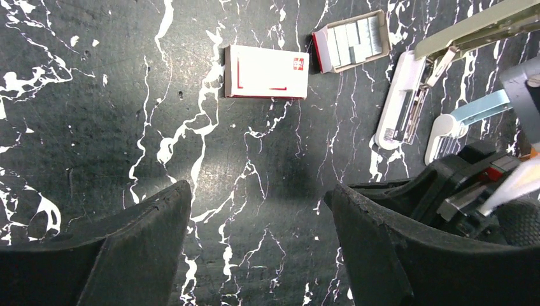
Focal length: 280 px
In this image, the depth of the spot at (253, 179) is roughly 0.249 metres.
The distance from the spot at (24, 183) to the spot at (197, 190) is 0.115 metres.
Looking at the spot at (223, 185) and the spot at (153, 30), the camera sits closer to the spot at (153, 30).
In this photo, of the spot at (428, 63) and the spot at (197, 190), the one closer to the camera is the spot at (197, 190).
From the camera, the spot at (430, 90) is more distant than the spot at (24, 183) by 0.140 metres.
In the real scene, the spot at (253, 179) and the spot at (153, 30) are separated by 0.141 metres, point to point.
